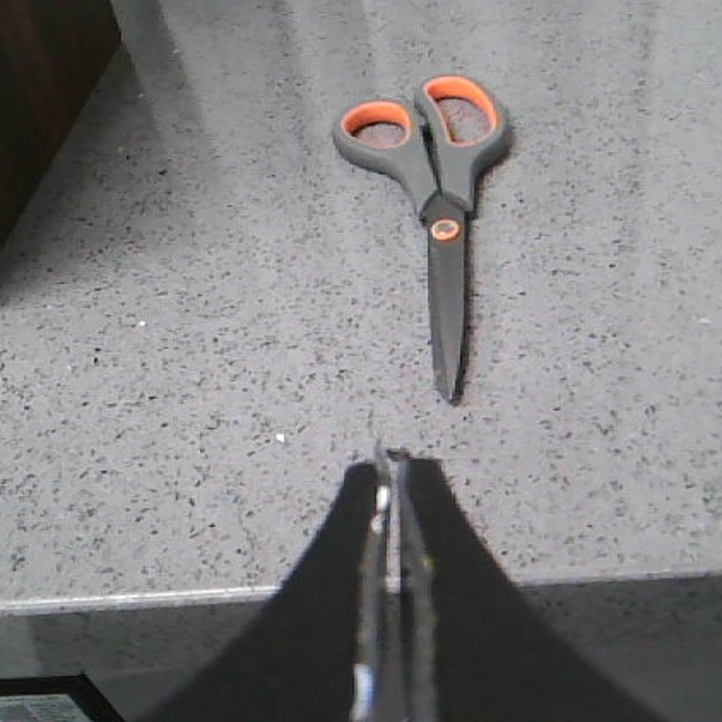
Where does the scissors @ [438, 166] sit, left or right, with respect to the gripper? right
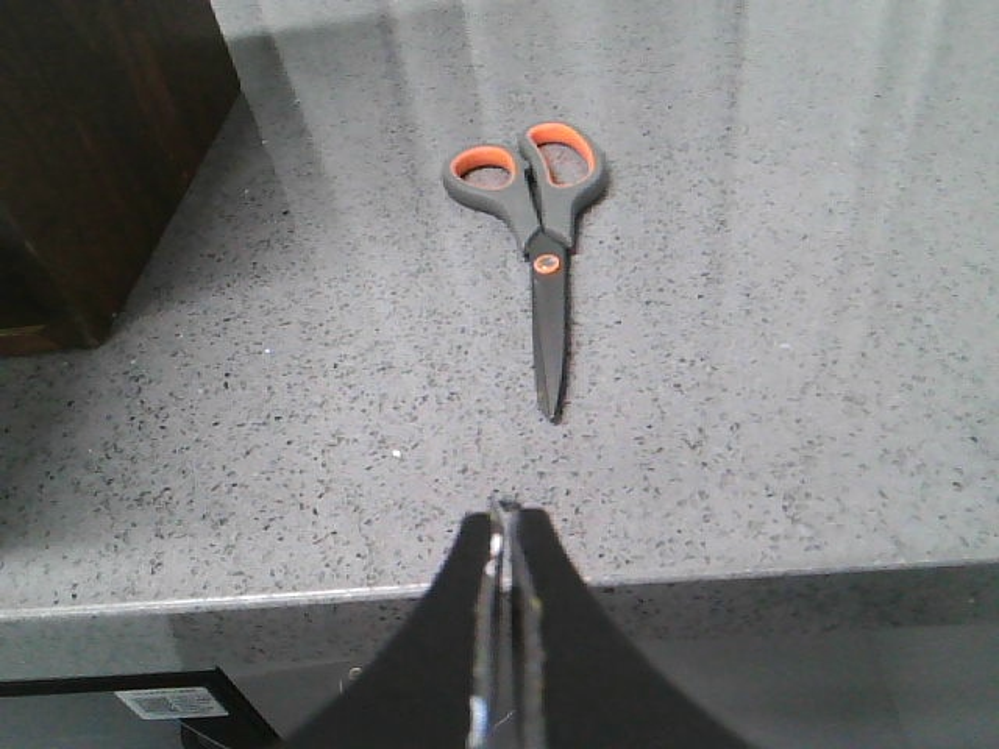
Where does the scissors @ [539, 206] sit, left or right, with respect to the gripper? right
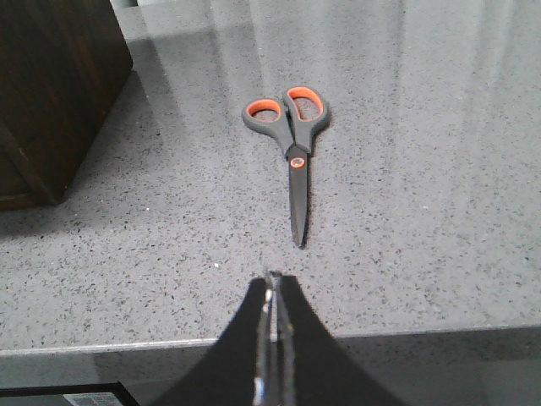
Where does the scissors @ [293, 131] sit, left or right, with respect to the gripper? right
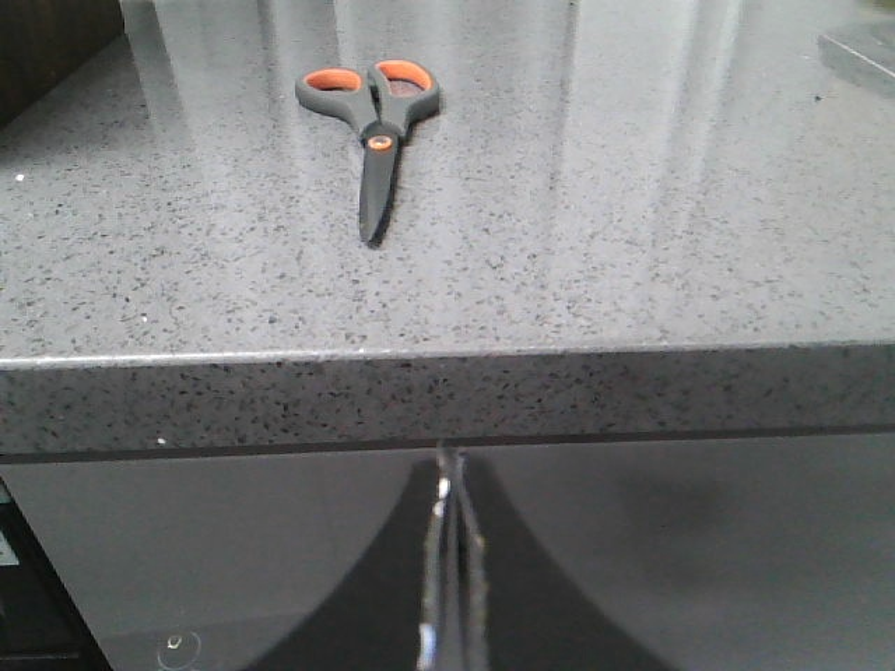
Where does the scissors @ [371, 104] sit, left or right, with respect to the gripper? left
